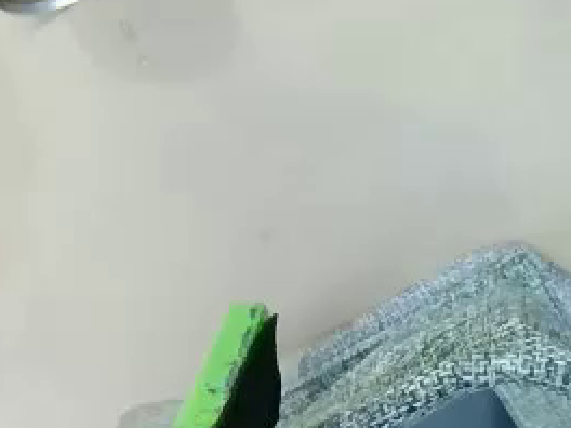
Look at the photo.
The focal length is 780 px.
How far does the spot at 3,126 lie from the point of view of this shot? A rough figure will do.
Approximately 30 cm.
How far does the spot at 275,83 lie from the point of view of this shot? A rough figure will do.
Approximately 26 cm.
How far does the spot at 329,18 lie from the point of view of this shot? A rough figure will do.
Approximately 26 cm.
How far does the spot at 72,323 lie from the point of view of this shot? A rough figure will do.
Approximately 29 cm.
